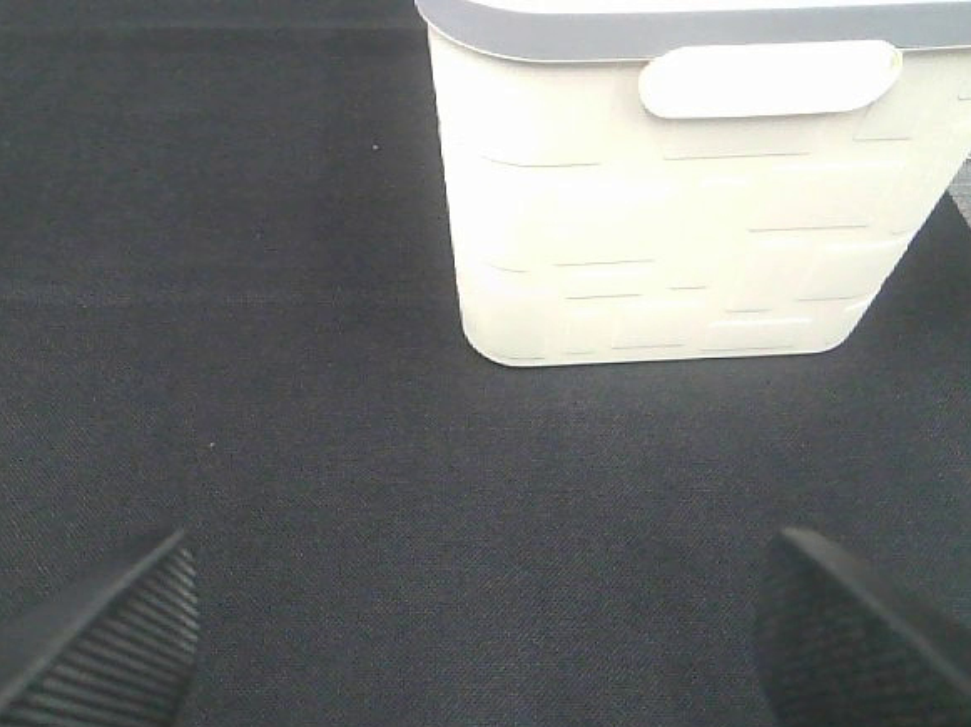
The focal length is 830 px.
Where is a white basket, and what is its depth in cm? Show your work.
Position in the image: (702, 229)
Edge pixels: (449, 196), (930, 209)
Span in pixels = √((930 − 449)² + (209 − 196)²) = 481 px
Physical span ≈ 20.7 cm
Depth = focal length × physical span / span in pixels = 830 × 20.7 / 481 = 35.7 cm
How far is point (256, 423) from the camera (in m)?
0.425
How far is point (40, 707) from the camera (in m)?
0.079
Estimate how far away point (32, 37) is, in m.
0.646
